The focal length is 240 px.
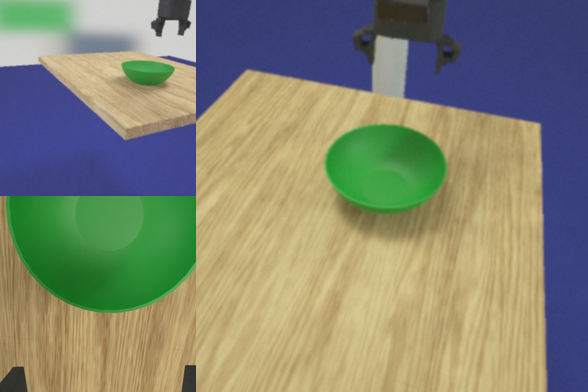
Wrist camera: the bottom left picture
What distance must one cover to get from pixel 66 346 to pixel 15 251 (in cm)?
13.2

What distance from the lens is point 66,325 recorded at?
11.59 inches

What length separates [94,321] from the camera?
292 mm

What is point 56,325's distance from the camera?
0.29m

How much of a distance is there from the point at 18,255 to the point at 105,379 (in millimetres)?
194

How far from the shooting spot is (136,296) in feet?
0.77

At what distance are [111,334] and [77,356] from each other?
0.05 m

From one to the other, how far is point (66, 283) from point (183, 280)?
11.3 centimetres

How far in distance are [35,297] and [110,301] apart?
0.10 metres

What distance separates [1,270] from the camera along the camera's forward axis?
0.27 meters

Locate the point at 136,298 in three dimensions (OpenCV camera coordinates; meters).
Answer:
(0.038, 0.004, 0.234)

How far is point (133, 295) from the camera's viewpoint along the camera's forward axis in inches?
9.34

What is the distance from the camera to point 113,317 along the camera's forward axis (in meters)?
0.29

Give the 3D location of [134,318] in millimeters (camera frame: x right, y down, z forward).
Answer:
(45, 30, 290)

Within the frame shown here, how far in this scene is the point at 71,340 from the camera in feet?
0.99

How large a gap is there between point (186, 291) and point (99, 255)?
113 mm

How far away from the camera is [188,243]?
0.22 metres

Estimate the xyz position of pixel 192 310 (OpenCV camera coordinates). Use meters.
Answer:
(0.116, 0.021, 0.286)
